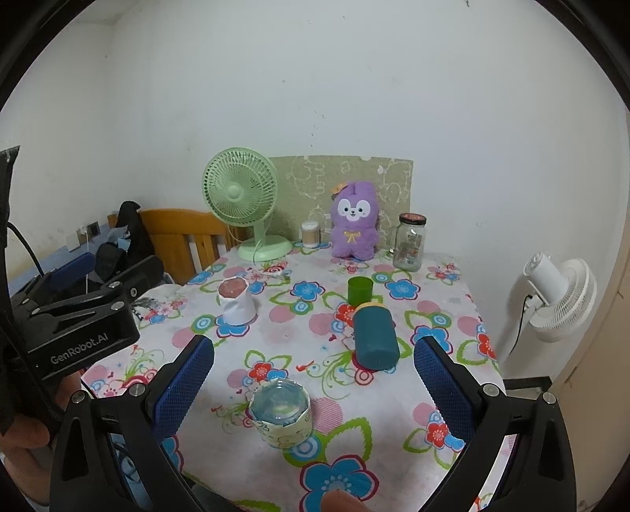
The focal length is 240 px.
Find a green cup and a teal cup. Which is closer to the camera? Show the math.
Green cup: pixel (359, 290), depth ≈ 45.6 cm
Teal cup: pixel (374, 335), depth ≈ 33.0 cm
Comparison: 33.0 < 45.6
Answer: teal cup
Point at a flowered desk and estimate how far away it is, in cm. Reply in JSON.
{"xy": [445, 299], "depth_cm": 47.6}
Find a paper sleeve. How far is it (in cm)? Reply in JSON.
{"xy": [286, 435], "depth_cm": 20.7}
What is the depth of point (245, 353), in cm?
37.0
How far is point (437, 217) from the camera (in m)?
0.646
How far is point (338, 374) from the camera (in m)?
0.329
